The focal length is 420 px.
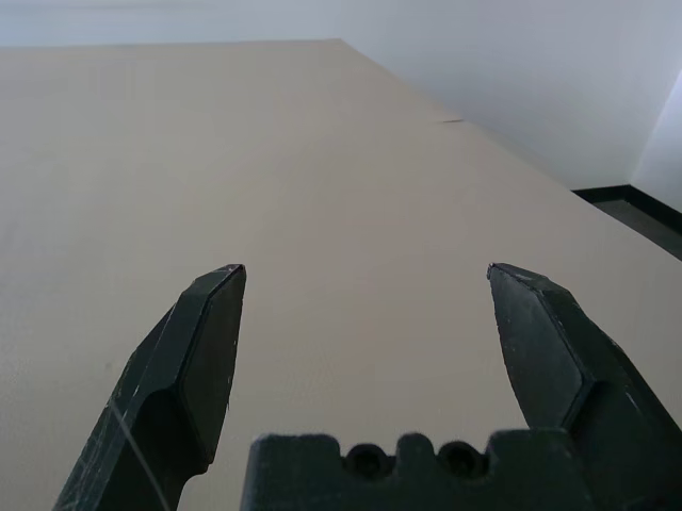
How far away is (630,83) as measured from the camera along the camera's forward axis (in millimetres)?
1227

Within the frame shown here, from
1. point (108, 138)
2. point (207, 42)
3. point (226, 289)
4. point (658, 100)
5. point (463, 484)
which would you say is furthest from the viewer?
point (658, 100)

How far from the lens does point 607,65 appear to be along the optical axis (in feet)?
3.799

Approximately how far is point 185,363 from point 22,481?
114 mm

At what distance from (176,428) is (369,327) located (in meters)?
0.132

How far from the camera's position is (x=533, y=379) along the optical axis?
93 millimetres

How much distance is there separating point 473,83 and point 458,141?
0.719m

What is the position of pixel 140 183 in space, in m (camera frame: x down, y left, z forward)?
(-0.058, 0.157, 0.335)

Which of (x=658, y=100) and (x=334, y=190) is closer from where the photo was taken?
(x=334, y=190)

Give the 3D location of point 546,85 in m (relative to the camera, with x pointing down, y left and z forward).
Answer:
(-0.458, -0.568, 1.121)

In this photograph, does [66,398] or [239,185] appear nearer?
[66,398]

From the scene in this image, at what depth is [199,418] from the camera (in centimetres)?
8.5

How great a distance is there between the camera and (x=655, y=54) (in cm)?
119.6

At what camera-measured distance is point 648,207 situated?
5.526 feet

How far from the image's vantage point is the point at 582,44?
3.551 ft

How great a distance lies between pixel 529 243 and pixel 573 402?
0.208 meters

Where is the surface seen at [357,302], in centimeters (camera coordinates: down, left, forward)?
(2.5, -1.2, 21.9)

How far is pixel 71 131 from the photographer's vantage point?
0.439 metres

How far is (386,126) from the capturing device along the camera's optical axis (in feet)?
1.510

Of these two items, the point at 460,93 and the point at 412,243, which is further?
the point at 460,93

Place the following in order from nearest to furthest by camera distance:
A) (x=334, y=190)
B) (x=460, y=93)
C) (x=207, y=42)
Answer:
(x=334, y=190) < (x=207, y=42) < (x=460, y=93)

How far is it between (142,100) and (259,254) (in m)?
0.385

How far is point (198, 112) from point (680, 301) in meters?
0.480
